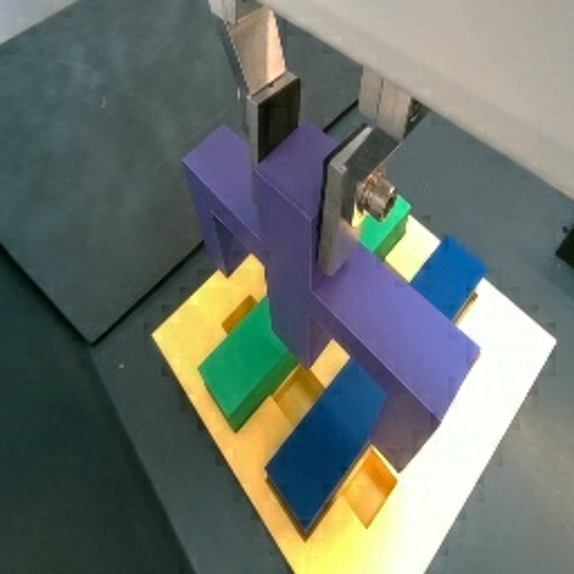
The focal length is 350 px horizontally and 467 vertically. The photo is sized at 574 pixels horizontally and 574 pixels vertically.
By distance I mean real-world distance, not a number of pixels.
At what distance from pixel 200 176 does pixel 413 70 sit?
14.7cm

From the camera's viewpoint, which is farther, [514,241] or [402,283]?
[514,241]

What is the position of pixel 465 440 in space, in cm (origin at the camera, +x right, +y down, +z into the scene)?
(13.0, 8.0, 24.4)

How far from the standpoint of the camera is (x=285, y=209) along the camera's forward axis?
14.0cm

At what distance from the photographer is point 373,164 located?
0.11 meters

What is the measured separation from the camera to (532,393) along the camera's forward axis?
306mm

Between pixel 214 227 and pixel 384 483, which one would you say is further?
pixel 384 483

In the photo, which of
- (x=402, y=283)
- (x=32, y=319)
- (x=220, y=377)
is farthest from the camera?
(x=32, y=319)

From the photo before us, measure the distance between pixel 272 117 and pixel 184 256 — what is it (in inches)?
10.54

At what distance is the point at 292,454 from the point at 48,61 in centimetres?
33.4

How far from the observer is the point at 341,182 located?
0.11 m

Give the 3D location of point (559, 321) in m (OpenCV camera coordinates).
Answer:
(0.266, 0.023, 0.331)

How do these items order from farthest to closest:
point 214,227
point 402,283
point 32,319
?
point 32,319, point 214,227, point 402,283

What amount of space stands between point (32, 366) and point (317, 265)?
240 mm

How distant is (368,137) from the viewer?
117mm

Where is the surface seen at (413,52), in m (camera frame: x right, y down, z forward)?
(0.024, -0.032, 0.063)

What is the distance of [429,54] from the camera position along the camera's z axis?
0.06m

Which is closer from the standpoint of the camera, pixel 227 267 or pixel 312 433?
pixel 312 433

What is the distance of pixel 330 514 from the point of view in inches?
9.13

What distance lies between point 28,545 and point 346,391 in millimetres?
188

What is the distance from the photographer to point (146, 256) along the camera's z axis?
0.37 meters

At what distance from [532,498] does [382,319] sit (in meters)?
0.23

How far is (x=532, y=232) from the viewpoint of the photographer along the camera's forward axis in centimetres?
37.6
